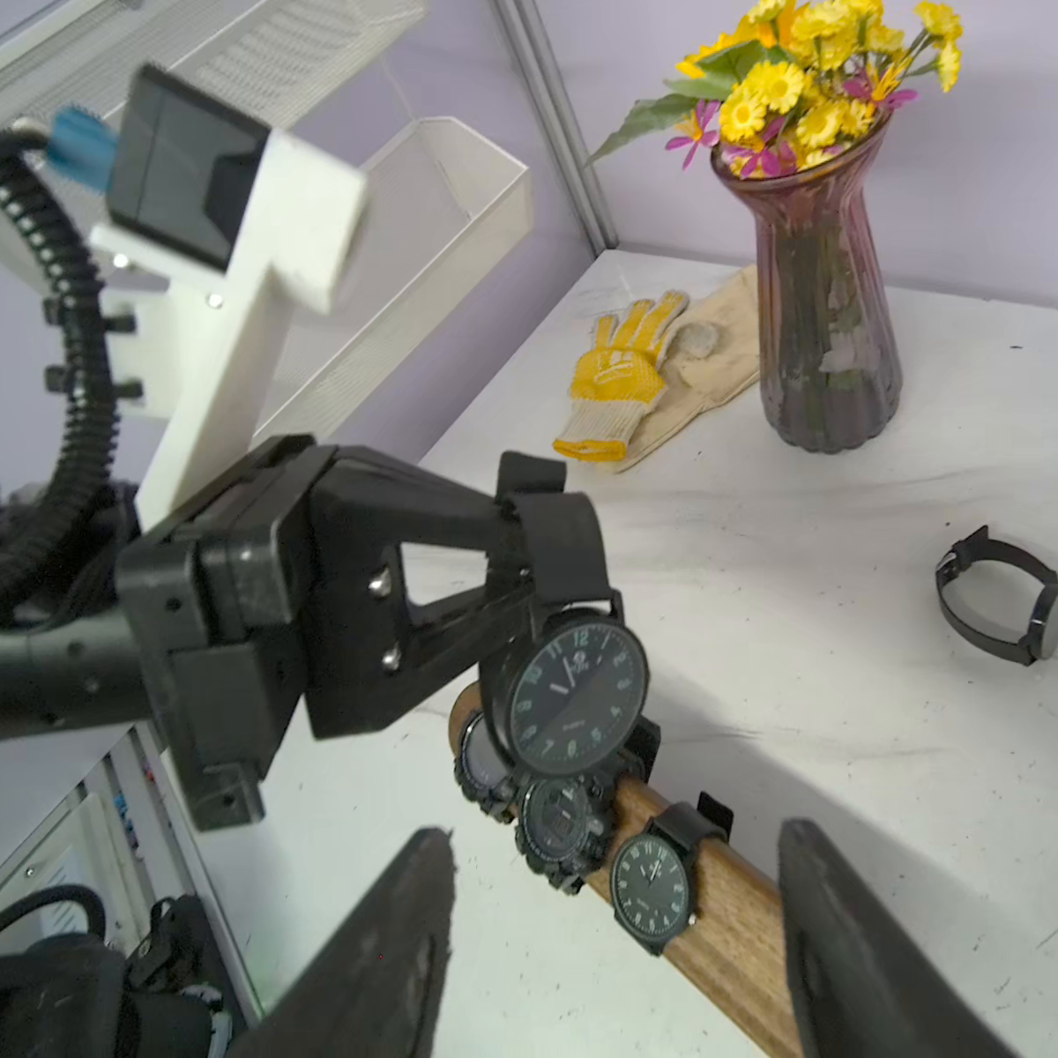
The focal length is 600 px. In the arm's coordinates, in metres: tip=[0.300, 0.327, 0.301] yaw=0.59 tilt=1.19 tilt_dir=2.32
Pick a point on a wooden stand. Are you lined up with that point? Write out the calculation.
Wooden stand: pixel (727, 953)
Spot straight below the gripper: (811, 988)
Error right in the image ≈ -0.024 m
Error up in the image ≈ 0.006 m
Image right, in the arm's axes = (cos(yaw), sin(yaw)) = (cos(0.59), sin(0.59)) = (0.831, 0.556)
Image up, in the arm's axes = (-sin(yaw), cos(yaw)) = (-0.556, 0.831)
Move = error right × image right + error up × image up = -0.024 × (0.831, 0.556) + 0.006 × (-0.556, 0.831) = (-0.023, -0.008) m
Goal = tip + move = (0.300, 0.327) + (-0.023, -0.008) = (0.277, 0.319) m
Length of the move = √((-0.023)² + (-0.008)²) = 0.024 m
Lined up (within 0.02 m)? 0.024 ≥ 0.02, so no
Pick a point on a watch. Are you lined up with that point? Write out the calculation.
Watch: pixel (974, 548)
Spot straight below the gripper: (811, 988)
Error right in the image ≈ 0.143 m
Error up in the image ≈ 0.201 m
Image right, in the arm's axes = (cos(yaw), sin(yaw)) = (cos(0.59), sin(0.59)) = (0.831, 0.556)
Image up, in the arm's axes = (-sin(yaw), cos(yaw)) = (-0.556, 0.831)
Move = error right × image right + error up × image up = 0.143 × (0.831, 0.556) + 0.201 × (-0.556, 0.831) = (0.007, 0.247) m
Goal = tip + move = (0.300, 0.327) + (0.007, 0.247) = (0.307, 0.574) m
Length of the move = √(0.007² + 0.247²) = 0.247 m
Lined up (within 0.02 m)? 0.247 ≥ 0.02, so no
